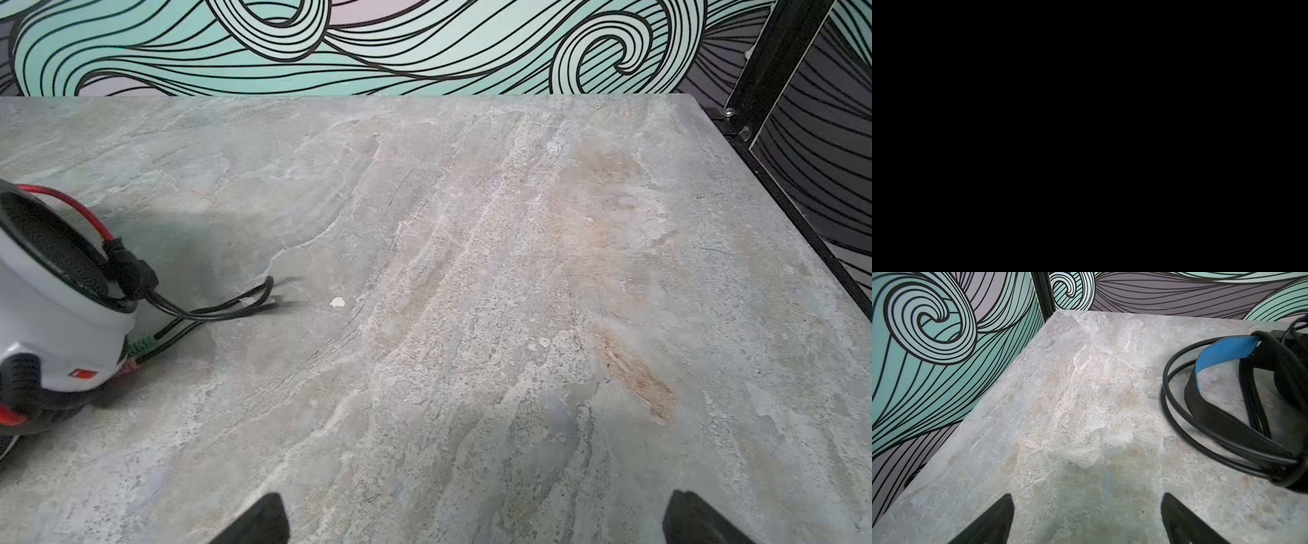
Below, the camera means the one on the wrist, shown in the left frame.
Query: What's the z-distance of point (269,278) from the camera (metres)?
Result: In this image, the depth of point (269,278) is roughly 0.253 metres.
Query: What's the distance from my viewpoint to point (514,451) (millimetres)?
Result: Point (514,451) lies at roughly 171 millimetres from the camera.
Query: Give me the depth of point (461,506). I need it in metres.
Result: Relative to the camera, point (461,506) sits at a depth of 0.159 metres.
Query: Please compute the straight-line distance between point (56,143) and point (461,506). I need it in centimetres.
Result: The actual distance between point (56,143) and point (461,506) is close to 43.9 centimetres.
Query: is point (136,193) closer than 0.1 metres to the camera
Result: No
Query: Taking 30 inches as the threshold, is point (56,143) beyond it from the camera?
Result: No
